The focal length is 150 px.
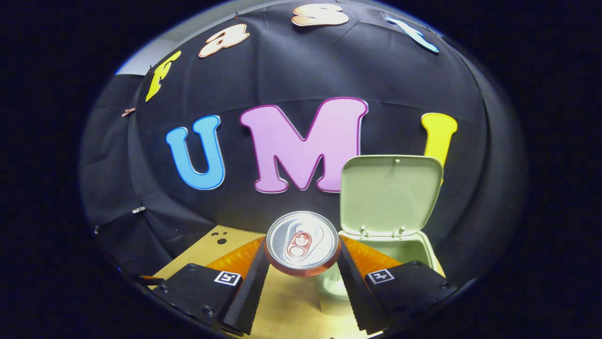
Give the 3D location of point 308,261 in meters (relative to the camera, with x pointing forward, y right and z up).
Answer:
(0.088, 0.005, -0.068)

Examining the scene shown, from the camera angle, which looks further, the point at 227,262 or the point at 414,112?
the point at 414,112

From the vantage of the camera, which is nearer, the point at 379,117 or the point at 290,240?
the point at 290,240

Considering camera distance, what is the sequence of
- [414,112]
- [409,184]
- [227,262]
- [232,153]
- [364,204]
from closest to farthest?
[227,262]
[409,184]
[364,204]
[414,112]
[232,153]

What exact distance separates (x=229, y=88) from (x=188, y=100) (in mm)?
186

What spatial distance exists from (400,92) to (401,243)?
0.44 meters

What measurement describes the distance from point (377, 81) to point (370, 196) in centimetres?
33.3

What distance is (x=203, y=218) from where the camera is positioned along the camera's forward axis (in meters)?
0.69

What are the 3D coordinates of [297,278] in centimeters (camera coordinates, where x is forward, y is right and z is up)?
(41.4, -1.2, -42.0)

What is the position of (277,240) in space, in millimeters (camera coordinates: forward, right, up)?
(99, -17, -55)

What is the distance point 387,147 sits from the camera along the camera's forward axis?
36.8 cm

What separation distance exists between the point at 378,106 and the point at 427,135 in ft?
0.63

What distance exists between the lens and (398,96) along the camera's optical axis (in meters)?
0.30

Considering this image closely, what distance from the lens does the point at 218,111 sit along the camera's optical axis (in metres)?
0.38

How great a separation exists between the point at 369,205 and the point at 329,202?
232 mm

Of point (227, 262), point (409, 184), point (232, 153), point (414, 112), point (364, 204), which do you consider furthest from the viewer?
point (232, 153)

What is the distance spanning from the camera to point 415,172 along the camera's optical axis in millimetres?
205

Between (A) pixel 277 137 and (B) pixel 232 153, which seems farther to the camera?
(B) pixel 232 153

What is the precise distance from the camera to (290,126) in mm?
381

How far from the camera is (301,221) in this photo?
11.0cm

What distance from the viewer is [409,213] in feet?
0.76

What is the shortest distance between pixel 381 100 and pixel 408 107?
9.0cm

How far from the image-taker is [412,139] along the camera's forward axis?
34.1 cm
